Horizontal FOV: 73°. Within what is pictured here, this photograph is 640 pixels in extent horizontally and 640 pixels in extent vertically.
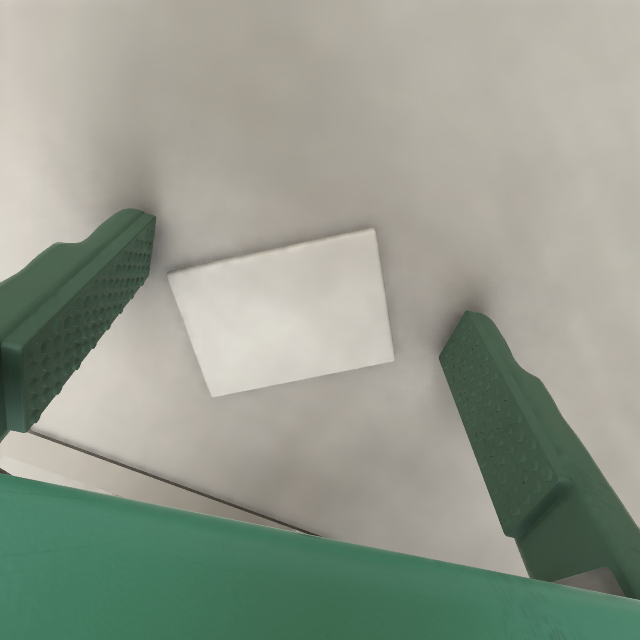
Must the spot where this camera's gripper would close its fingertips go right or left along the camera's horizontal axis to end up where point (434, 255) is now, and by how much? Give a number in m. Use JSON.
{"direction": "right", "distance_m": 0.042}

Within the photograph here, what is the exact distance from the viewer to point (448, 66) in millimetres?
123

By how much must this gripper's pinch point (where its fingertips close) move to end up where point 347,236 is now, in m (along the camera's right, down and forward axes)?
(0.012, -0.018, -0.008)

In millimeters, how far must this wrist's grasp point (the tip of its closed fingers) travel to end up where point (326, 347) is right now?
21

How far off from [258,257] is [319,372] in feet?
0.156

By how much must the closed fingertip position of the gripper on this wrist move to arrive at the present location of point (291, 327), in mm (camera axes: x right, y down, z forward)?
(-7, 12, 4)

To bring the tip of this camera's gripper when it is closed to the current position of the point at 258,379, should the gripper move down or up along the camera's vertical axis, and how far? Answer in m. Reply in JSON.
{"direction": "down", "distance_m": 0.031}

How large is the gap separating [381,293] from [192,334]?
0.218 feet

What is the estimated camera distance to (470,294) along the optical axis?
15.1 centimetres

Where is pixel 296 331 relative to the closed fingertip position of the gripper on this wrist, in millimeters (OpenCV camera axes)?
(-5, 13, 5)

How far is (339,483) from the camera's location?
0.184 meters

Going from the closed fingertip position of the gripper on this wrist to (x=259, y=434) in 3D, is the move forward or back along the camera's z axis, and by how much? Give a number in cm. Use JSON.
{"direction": "forward", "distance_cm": 2.6}

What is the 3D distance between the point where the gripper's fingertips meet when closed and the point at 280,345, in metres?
0.022

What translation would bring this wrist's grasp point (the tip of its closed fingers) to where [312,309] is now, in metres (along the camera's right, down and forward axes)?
(0.001, 0.005, 0.002)

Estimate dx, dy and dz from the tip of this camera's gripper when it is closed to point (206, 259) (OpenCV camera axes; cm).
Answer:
(-3.4, -1.1, -0.4)

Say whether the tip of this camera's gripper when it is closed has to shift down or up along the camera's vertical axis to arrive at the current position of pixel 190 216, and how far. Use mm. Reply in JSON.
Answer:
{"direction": "up", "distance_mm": 24}

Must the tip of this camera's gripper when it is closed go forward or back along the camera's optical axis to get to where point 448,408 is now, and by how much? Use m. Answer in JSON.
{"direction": "forward", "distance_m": 0.025}

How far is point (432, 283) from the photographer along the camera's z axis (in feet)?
0.489

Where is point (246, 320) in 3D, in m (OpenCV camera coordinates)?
(-0.025, 0.000, 0.148)

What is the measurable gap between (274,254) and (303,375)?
0.152 feet
